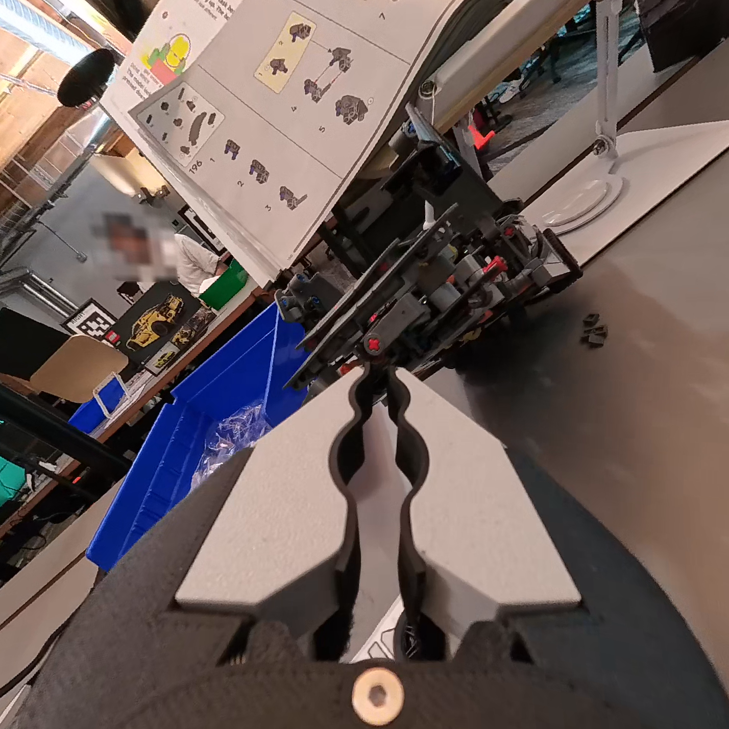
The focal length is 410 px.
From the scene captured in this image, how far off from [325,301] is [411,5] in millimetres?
216

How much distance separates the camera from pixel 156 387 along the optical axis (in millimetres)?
1767

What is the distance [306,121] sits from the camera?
0.346 m

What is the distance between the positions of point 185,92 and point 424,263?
0.318 meters

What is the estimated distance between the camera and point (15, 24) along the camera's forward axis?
11.029 feet

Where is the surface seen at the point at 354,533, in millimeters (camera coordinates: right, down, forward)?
(-2, 31, 72)

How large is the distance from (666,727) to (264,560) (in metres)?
0.059

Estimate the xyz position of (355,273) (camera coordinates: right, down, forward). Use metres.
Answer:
(-0.028, -0.302, 1.473)

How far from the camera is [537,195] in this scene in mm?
514

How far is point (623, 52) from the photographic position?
2.442 meters

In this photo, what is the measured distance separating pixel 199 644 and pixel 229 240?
1.202ft

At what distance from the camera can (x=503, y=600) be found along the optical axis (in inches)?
2.32

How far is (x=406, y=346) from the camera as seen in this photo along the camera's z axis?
0.204m

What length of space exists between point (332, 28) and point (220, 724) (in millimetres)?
416

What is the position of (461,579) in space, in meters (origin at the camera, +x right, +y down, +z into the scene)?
(0.016, 0.035, 0.062)

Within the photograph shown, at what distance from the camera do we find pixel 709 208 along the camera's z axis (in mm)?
306

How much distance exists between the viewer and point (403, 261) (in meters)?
0.187
